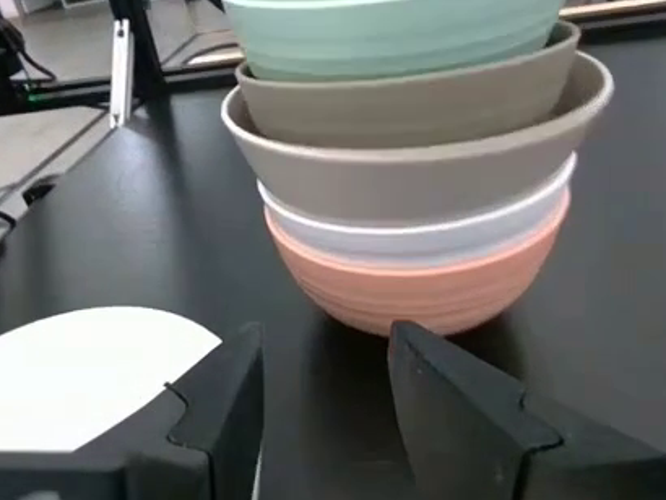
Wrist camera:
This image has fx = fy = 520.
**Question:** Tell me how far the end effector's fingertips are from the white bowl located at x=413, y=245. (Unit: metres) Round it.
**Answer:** about 0.08 m

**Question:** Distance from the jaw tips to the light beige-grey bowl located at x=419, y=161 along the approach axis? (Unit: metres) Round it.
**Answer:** about 0.06 m

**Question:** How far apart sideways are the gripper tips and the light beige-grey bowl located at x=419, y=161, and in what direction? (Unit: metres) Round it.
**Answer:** right 0.03 m

